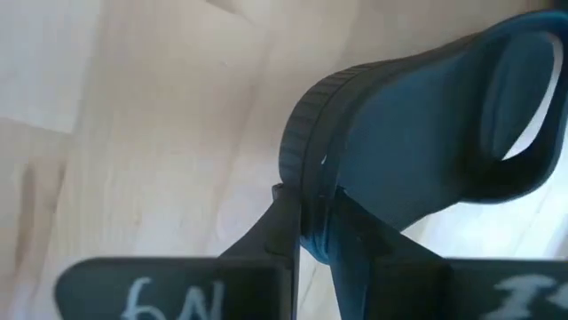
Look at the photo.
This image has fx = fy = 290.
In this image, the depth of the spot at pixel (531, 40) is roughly 166 mm.
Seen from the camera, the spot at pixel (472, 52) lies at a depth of 149 mm.
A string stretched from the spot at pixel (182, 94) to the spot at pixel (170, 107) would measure 10 mm.
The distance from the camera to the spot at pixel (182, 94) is 176 mm.
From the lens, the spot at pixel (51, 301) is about 183 mm away.
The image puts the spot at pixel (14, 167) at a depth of 159 mm.
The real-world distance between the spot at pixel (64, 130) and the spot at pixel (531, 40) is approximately 273 mm.
